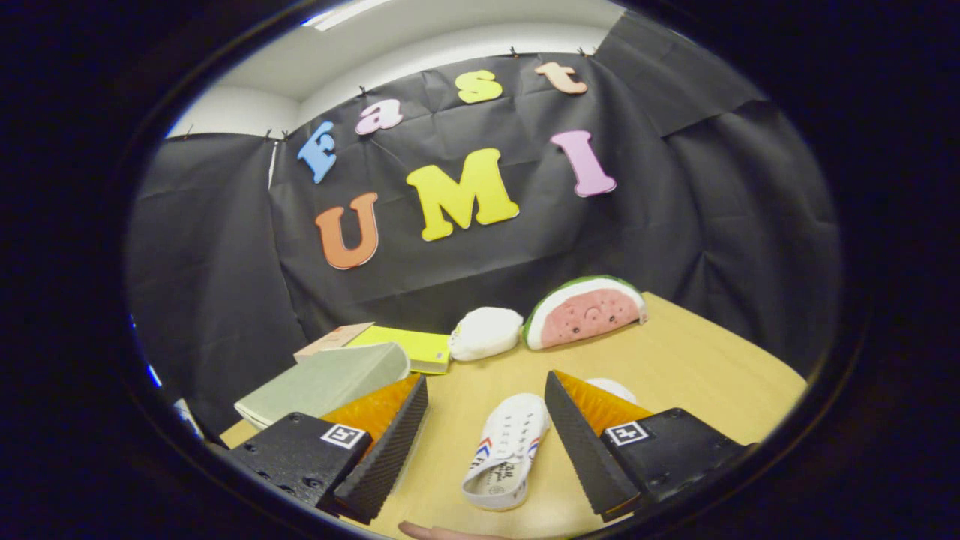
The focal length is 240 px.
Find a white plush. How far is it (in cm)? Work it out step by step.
Position in the image: (485, 331)
Endpoints: (447, 343), (523, 321)
Apparent size = √((523 - 447)² + (343 - 321)²) = 79 px
True size ≈ 18.7 cm
Distance from the camera = focal length × true size / apparent size = 240 × 18.7 / 79 = 56.8 cm
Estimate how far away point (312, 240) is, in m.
0.806
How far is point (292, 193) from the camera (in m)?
0.767
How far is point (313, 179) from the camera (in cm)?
78.1
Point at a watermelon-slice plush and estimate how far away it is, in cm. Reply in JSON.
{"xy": [586, 310], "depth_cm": 47.5}
